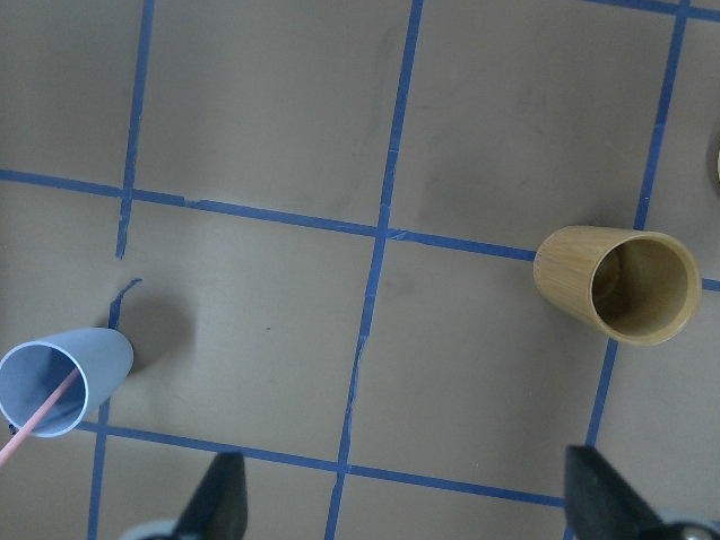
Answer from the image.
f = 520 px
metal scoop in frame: false
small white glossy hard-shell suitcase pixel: can't see any small white glossy hard-shell suitcase
cup (x, y): [62, 376]
lens-to-spot at pixel [60, 76] distance: 49.0 centimeters
